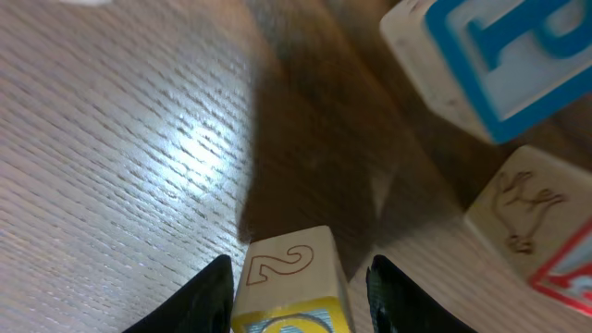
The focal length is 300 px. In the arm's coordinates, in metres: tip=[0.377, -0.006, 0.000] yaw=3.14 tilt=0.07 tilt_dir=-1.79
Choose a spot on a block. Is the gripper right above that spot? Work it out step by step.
Block: at (529, 214)
Going straight down, the gripper lands at: (295, 272)
Gap right in the image ≈ 0.060 m
Gap up in the image ≈ 0.028 m
Image right, in the arm's axes = (cos(yaw), sin(yaw)) = (cos(3.14), sin(3.14)) = (-1.000, 0.002)
Image up, in the arm's axes = (-sin(yaw), cos(yaw)) = (-0.002, -1.000)
Move = gap right * image right + gap up * image up = 0.060 * (-1.000, 0.002) + 0.028 * (-0.002, -1.000) = (-0.060, -0.028) m
New position = tip + move = (0.377, -0.006) + (-0.060, -0.028) = (0.317, -0.034) m
Distance to move = sqrt((-0.060)^2 + (-0.028)^2) = 0.066 m
Lined up (within 0.02 m)? 0.066 >= 0.02, so no
